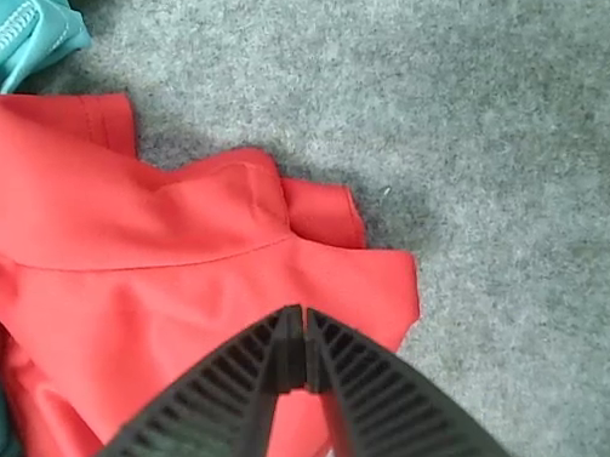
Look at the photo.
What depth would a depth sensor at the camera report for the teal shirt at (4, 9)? 16.3cm
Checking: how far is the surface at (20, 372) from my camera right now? 19.3cm
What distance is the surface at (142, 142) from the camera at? 20.3cm
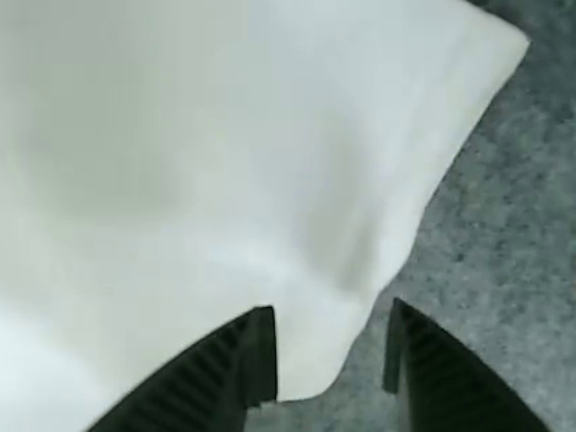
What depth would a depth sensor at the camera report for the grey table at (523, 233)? 14.8cm
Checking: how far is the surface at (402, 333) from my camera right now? 11.7cm
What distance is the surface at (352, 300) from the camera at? 16.0cm
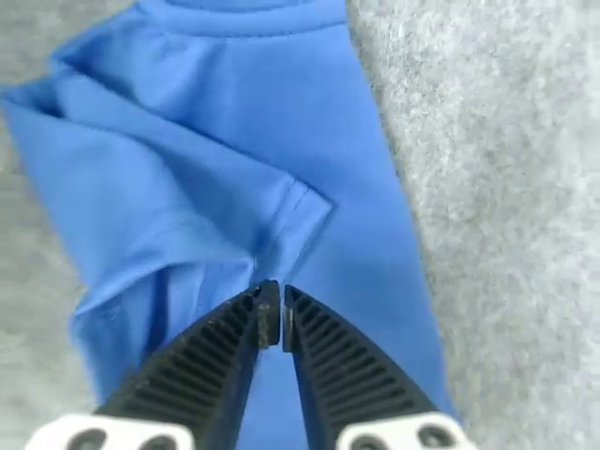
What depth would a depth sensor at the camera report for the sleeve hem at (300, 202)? 16.9cm
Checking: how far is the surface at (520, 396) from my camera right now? 22.5cm
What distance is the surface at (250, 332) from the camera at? 11.0cm
